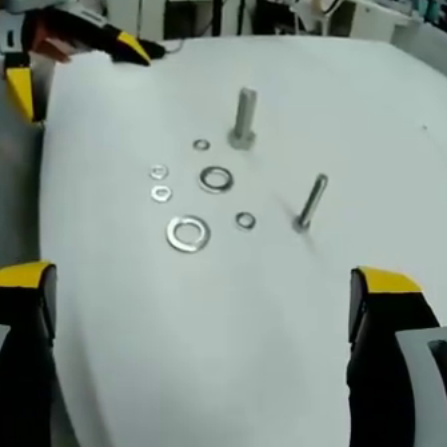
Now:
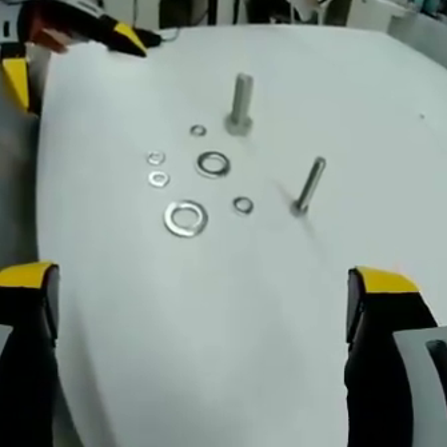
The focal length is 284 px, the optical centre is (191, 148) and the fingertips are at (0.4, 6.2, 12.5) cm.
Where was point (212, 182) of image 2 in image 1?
[214, 197]
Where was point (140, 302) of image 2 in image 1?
[142, 313]
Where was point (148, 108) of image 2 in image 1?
[152, 121]
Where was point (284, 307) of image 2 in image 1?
[285, 320]
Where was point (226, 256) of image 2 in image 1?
[228, 271]
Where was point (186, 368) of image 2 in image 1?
[186, 377]
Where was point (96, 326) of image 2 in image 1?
[96, 332]
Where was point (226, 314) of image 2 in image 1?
[227, 326]
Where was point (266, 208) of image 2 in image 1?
[268, 224]
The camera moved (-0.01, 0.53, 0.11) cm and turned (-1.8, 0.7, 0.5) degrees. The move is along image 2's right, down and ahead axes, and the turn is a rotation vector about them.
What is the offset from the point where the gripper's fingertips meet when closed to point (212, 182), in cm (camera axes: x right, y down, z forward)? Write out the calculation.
Same point in image 1: (214, 197)
Lens distortion: small
Without the rotation = (214, 197) rotated by (1.8, -0.7, -0.5) degrees = (211, 188)
Parallax in y = 188 - 182 = 6 px, too small to triangulate
Depth by eye ≈ 26.4 cm
Right of the camera = (x - centre x) * depth / focal length = (212 - 191) * 26.4 / 284 = 2.0 cm
Down from the camera = (y - centre y) * depth / focal length = (182 - 148) * 26.4 / 284 = 3.2 cm
From the fingertips = (right, down, depth) - fingertips = (2.0, 3.2, 26.4) - (0.4, 6.2, 12.5) = (1.6, -3.0, 13.9) cm
If I closed now, would that point be between the fingertips? no
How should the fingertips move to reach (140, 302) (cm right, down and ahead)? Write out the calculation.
Same point in image 1: (142, 313)
Lens distortion: too large to triangulate
Depth by eye ≈ 17.4 cm
Right of the camera ≈ -3.5 cm
Down from the camera ≈ 10.7 cm
From the fingertips = (right, down, depth) - fingertips = (-3.5, 10.7, 17.4) - (0.4, 6.2, 12.5) = (-3.9, 4.5, 4.9) cm
If I closed now, would that point be between the fingertips? no
